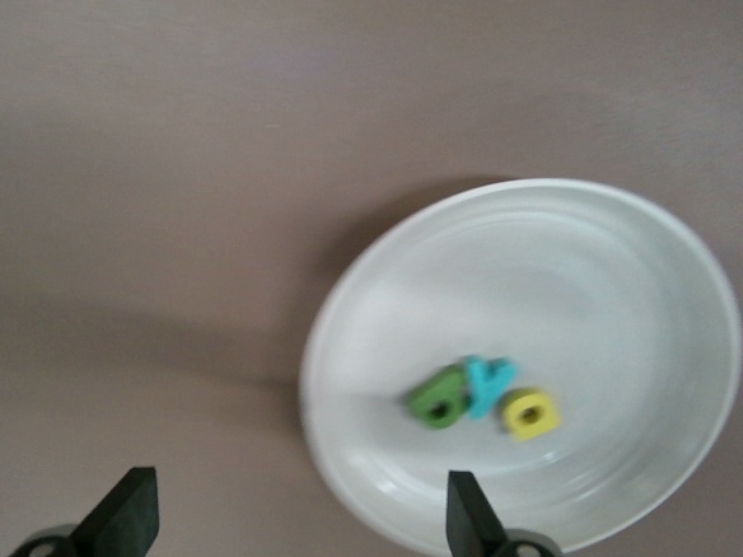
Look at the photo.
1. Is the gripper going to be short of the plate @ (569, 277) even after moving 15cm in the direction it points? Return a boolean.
false
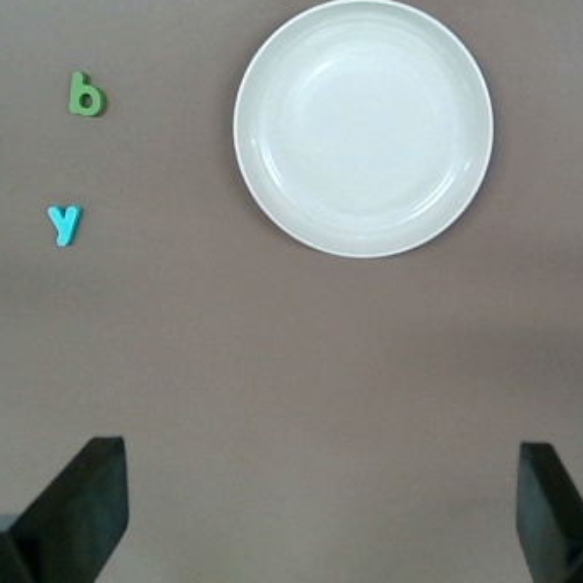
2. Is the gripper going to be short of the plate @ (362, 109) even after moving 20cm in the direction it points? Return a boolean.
true
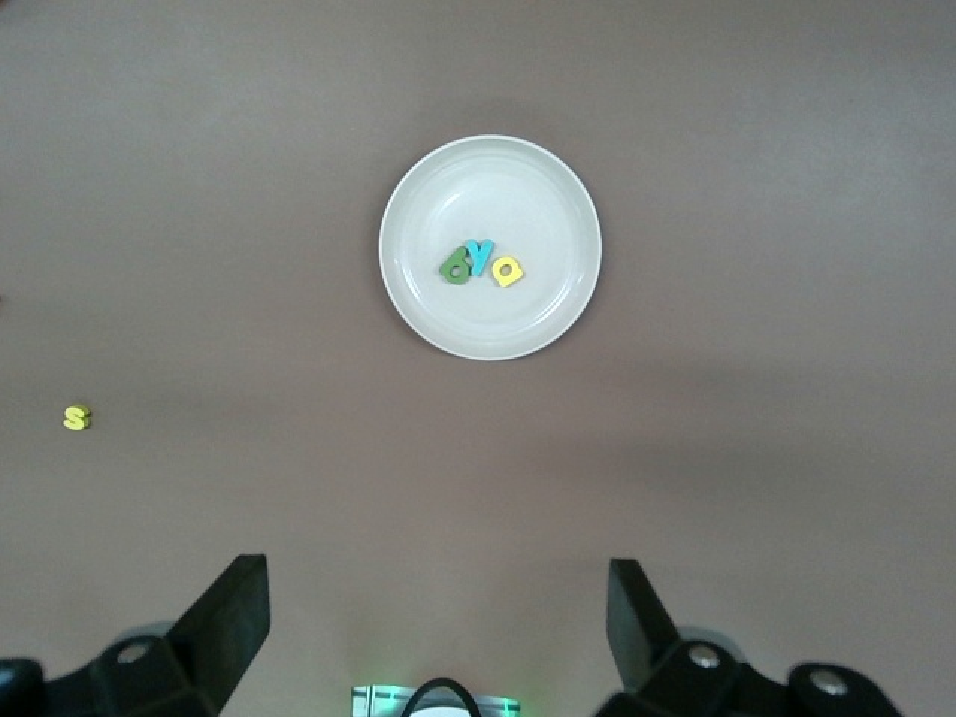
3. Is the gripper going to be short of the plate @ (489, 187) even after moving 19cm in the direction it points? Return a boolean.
true
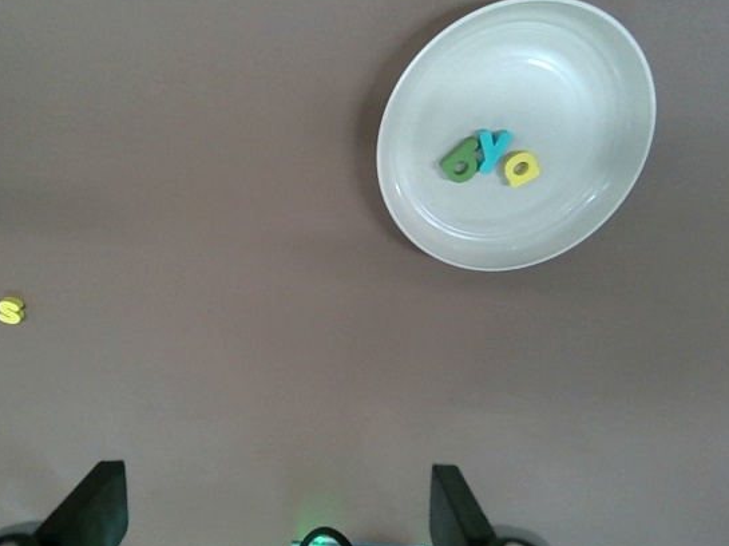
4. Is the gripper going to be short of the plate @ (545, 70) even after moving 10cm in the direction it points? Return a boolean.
true
